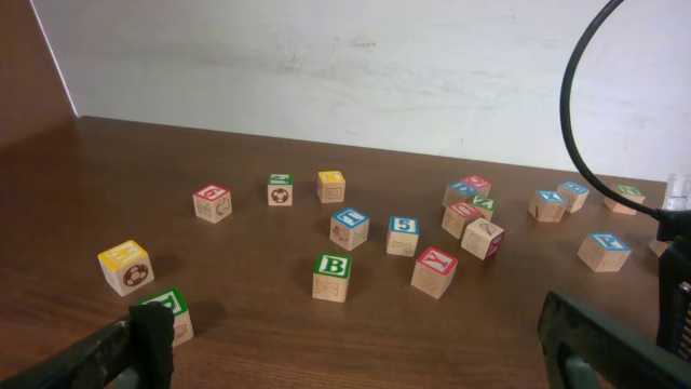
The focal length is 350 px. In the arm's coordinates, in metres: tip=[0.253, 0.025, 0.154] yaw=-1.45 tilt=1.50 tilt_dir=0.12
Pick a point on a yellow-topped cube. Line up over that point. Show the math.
Yellow-topped cube: at (332, 179)
Where the gripper would land: below the picture
Offset right in the picture ≈ -0.008 m
Offset up in the picture ≈ 0.333 m
Picture right, in the arm's axes = (cos(yaw), sin(yaw)) = (cos(-1.45), sin(-1.45)) = (0.121, -0.993)
Picture up, in the arm's axes = (-sin(yaw), cos(yaw)) = (0.993, 0.121)
Move = offset right × picture right + offset up × picture up = -0.008 × (0.121, -0.993) + 0.333 × (0.993, 0.121) = (0.330, 0.048) m
New position = tip + move = (0.253, 0.025) + (0.330, 0.048) = (0.583, 0.073) m
Distance to move = √(0.330² + 0.048²) = 0.333 m
Lined up before the move (within 0.02 m)? 0.333 ≥ 0.02, so no
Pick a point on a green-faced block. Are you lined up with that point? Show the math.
Green-faced block: at (335, 263)
Where the gripper would land: below the picture
Offset right in the picture ≈ 0.001 m
Offset up in the picture ≈ 0.178 m
Picture right, in the arm's axes = (cos(yaw), sin(yaw)) = (cos(-1.45), sin(-1.45)) = (0.121, -0.993)
Picture up, in the arm's axes = (-sin(yaw), cos(yaw)) = (0.993, 0.121)
Move = offset right × picture right + offset up × picture up = 0.001 × (0.121, -0.993) + 0.178 × (0.993, 0.121) = (0.177, 0.021) m
New position = tip + move = (0.253, 0.025) + (0.177, 0.021) = (0.430, 0.046) m
Distance to move = √(0.177² + 0.021²) = 0.178 m
Lined up (within 0.02 m)? 0.178 ≥ 0.02, so no
